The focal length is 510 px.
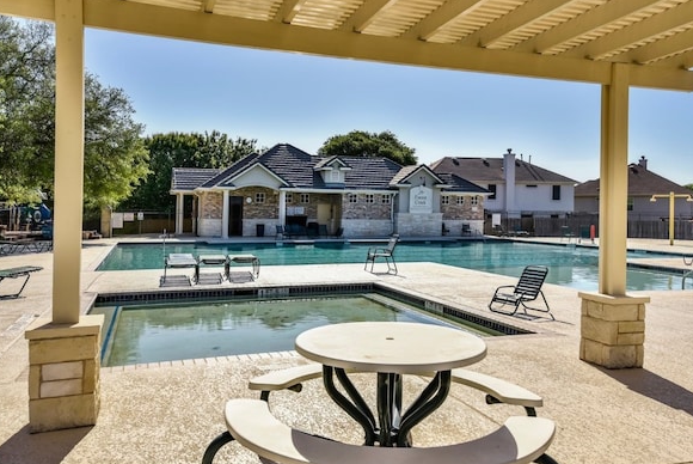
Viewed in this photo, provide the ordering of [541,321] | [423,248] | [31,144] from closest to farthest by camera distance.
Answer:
[541,321] < [31,144] < [423,248]

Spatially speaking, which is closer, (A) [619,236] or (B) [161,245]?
(A) [619,236]

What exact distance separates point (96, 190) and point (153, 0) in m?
20.8

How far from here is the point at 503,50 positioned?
4.66 metres

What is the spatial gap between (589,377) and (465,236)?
26815mm

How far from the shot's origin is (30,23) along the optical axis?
22750 mm

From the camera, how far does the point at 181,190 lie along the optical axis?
28.3 m

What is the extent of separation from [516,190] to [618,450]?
37933mm

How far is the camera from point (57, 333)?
11.2ft

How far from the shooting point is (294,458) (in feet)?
6.86

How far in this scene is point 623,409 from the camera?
391cm

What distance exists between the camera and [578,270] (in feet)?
52.0

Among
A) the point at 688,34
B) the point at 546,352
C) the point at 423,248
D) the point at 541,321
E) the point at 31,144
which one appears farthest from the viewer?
the point at 423,248

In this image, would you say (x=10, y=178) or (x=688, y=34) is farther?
(x=10, y=178)

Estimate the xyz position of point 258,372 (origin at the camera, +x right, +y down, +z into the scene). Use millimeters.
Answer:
(-813, 1299, 4762)

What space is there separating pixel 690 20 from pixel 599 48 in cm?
88

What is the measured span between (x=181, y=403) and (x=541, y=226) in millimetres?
33423

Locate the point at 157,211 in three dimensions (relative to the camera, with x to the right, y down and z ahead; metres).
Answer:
(-12.63, -1.39, 34.31)

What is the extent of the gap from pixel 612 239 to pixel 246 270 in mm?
9891

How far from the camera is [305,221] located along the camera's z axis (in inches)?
1139

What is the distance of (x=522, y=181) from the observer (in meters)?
39.0

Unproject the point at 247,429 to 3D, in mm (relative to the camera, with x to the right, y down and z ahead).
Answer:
(-455, 912, 2373)

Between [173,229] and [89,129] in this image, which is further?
[173,229]
